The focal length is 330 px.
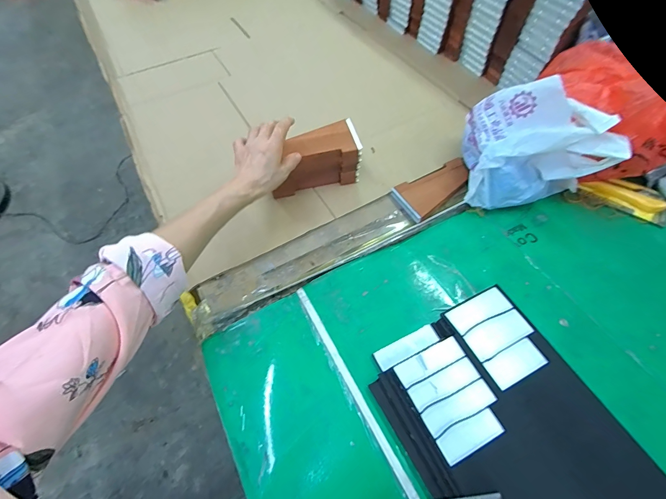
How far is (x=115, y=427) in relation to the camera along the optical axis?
1014mm

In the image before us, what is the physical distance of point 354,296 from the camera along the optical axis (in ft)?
1.587

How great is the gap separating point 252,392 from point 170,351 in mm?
860

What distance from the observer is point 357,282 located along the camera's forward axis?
0.495 meters

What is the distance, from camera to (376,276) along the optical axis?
0.499 metres

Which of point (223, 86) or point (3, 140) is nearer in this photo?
point (223, 86)

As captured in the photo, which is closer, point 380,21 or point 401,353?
point 401,353

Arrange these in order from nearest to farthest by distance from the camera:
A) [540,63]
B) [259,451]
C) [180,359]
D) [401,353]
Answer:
[259,451] < [401,353] < [540,63] < [180,359]

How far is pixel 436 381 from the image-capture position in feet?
1.293

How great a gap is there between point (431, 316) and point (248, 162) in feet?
1.073

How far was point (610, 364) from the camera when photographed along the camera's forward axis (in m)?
0.419

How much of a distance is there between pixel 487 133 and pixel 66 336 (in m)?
0.573

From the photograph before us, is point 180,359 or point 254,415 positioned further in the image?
point 180,359

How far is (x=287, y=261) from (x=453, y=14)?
67.3 centimetres

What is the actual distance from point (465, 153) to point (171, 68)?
28.91 inches

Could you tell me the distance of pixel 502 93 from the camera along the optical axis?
51.3 cm

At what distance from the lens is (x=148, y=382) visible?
42.28 inches

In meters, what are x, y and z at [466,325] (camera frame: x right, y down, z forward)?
(0.177, 0.100, 0.438)

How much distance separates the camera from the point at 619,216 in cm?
55.3

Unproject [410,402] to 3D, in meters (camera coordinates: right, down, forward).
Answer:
(0.090, 0.178, 0.385)

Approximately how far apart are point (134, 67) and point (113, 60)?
0.085 meters

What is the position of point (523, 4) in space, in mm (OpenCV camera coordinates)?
(353, -455, 614)

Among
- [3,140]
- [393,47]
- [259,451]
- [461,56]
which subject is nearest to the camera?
[259,451]
